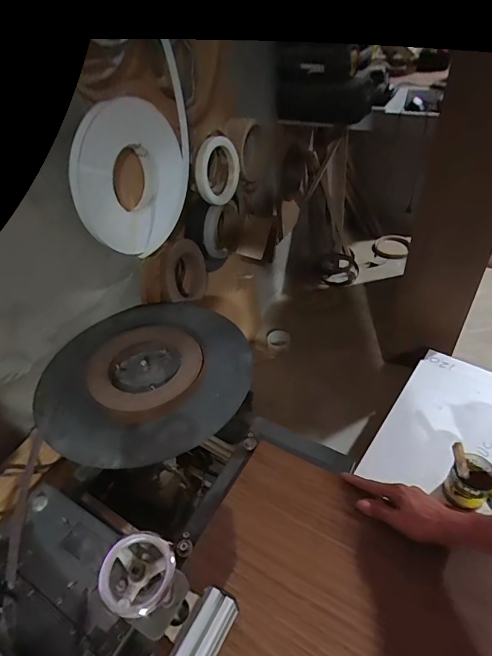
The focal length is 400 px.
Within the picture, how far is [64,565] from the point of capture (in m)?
0.619

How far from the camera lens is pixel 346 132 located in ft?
5.882

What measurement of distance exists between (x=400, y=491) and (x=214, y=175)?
3.256 feet

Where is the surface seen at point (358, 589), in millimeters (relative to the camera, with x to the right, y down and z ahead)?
(153, 356, 543)

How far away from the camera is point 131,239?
99.9 centimetres

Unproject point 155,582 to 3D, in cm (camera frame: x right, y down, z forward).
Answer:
(-9.3, 26.3, 41.4)

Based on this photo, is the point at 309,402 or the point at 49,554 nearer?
the point at 49,554

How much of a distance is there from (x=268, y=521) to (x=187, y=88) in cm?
103.2

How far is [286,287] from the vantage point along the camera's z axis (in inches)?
79.91

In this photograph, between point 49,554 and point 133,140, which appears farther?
point 133,140

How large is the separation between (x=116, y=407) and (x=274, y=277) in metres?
1.242

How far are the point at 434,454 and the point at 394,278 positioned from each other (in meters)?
1.198

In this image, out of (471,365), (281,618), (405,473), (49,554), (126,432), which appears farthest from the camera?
(471,365)

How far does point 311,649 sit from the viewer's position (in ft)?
1.633

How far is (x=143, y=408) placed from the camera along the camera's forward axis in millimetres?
805

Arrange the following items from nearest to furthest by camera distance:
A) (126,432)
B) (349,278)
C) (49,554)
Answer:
1. (49,554)
2. (126,432)
3. (349,278)

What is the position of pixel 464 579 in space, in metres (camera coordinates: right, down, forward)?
(0.291, 0.336, 0.533)

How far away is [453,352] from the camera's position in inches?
71.98

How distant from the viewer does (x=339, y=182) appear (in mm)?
2146

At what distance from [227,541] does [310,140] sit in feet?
5.450

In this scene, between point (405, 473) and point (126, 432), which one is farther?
point (405, 473)

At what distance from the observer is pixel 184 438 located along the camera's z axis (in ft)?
2.547

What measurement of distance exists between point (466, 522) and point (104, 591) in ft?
1.414
